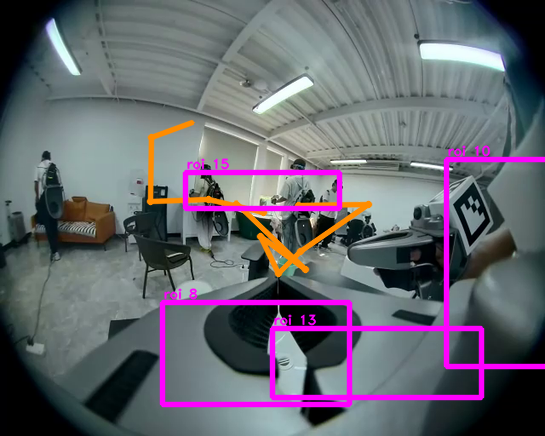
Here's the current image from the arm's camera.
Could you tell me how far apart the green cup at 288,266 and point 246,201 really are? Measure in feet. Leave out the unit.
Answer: 10.7
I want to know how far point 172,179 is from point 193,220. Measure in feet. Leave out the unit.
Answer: 3.2
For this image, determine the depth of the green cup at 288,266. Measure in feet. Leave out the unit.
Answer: 1.4
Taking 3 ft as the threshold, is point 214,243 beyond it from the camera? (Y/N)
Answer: Y
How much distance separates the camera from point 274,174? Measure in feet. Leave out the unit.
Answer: 13.2
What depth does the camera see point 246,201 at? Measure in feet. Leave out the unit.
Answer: 11.6
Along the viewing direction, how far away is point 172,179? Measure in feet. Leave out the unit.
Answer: 6.9
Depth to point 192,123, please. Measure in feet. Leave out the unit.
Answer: 6.9
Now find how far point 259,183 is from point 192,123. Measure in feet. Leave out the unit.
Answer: 7.4
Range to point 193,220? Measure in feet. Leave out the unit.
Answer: 7.0
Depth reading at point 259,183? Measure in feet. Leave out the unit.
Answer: 11.9
